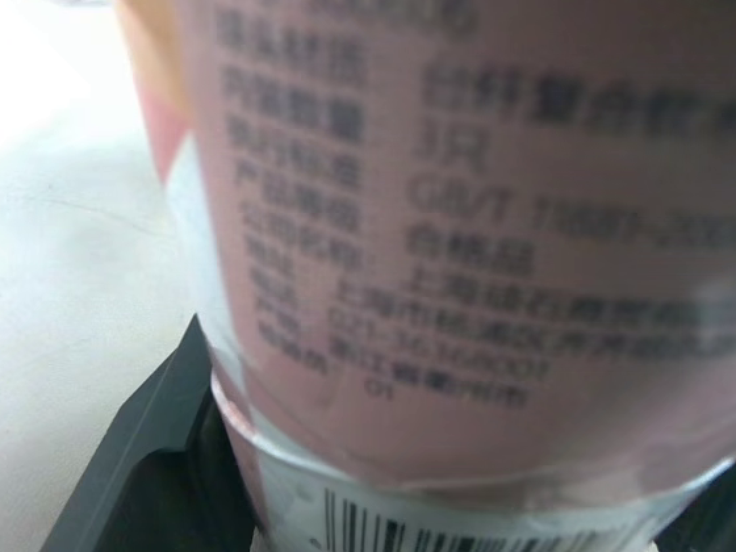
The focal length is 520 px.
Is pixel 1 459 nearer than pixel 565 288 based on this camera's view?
No

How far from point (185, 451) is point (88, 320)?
70 millimetres

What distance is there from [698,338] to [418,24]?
35mm

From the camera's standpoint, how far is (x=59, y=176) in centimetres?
15.7

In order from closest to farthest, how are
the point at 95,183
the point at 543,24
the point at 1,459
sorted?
the point at 543,24, the point at 1,459, the point at 95,183

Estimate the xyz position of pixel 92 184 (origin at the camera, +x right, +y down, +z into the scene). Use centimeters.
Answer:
(-8.2, -2.7, 15.5)

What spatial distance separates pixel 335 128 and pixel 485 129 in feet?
0.04

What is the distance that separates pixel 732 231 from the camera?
39 mm

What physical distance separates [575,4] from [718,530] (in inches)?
2.51

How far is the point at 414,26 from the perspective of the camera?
0.04 m

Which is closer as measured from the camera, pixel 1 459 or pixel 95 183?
pixel 1 459

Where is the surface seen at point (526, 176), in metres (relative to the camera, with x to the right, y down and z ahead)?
(0.012, -0.007, 0.038)

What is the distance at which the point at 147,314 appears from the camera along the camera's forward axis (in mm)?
116

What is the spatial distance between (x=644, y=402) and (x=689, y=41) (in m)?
0.03

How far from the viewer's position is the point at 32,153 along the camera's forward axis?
0.546 ft

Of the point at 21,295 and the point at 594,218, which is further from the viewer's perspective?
the point at 21,295

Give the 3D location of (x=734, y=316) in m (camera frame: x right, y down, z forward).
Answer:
(0.031, 0.003, 0.042)

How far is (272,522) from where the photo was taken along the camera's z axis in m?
0.06

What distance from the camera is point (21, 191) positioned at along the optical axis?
0.15 m

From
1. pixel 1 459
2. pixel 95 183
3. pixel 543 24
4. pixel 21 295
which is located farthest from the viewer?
pixel 95 183

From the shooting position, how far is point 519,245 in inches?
1.57

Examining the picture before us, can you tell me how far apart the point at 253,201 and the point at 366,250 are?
0.01 m

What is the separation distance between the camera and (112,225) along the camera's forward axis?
141 millimetres
